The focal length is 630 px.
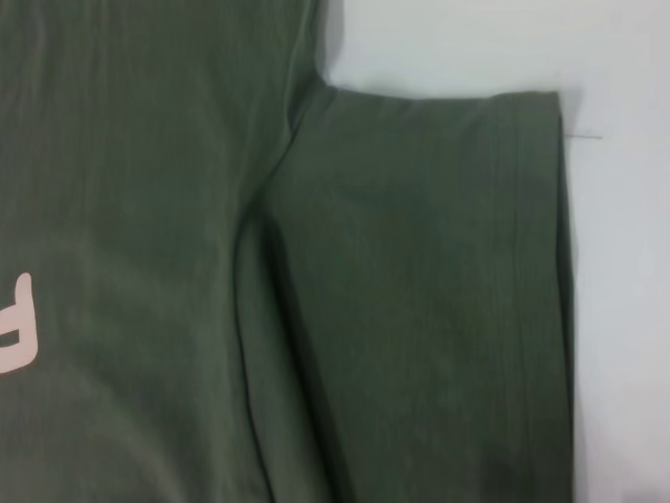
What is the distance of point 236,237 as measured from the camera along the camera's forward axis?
10.11 inches

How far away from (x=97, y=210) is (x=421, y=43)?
0.559 ft

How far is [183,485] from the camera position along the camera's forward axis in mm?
258

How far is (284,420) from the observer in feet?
0.76

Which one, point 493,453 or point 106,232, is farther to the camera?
point 106,232

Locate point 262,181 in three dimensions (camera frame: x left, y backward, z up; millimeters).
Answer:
(32, -256, 29)

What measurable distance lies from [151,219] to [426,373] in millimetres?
145

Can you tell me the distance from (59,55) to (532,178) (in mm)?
259

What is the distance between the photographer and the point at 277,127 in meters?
0.26

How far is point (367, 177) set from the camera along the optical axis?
0.24m

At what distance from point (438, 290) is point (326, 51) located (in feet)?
0.36

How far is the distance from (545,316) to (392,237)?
60mm

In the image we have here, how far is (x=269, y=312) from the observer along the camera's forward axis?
0.790 feet

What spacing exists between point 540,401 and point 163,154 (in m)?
0.19

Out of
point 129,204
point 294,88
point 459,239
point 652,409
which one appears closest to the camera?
point 652,409

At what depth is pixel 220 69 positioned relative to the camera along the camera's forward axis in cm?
27.9

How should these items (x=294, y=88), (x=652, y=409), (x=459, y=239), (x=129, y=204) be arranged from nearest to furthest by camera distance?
1. (x=652, y=409)
2. (x=459, y=239)
3. (x=294, y=88)
4. (x=129, y=204)

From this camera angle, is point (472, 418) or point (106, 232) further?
point (106, 232)

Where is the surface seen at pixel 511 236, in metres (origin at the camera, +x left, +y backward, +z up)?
(-0.057, -0.211, 0.006)

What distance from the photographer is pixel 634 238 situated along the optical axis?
19.7cm

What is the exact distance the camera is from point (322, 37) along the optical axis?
0.26 meters

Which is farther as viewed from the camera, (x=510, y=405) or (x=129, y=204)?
(x=129, y=204)

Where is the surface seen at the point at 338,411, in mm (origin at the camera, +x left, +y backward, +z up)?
(1, -231, -57)
